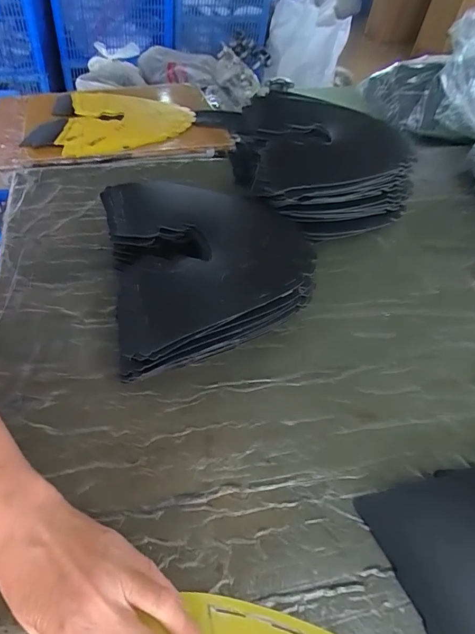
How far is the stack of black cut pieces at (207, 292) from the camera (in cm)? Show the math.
Opposite edges: (115, 266), (314, 266)
Real size ≈ 23.2 cm
Size in pixels = 314 − 115 = 199 px
Focal length ≈ 400 px
Depth = focal length × real size ÷ size in pixels = 400 × 23.2 ÷ 199 = 46.6 cm
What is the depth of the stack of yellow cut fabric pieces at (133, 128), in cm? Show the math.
Opposite edges: (65, 125), (192, 125)
Real size ≈ 25.5 cm
Size in pixels = 192 − 65 = 127 px
Depth = focal length × real size ÷ size in pixels = 400 × 25.5 ÷ 127 = 80.3 cm
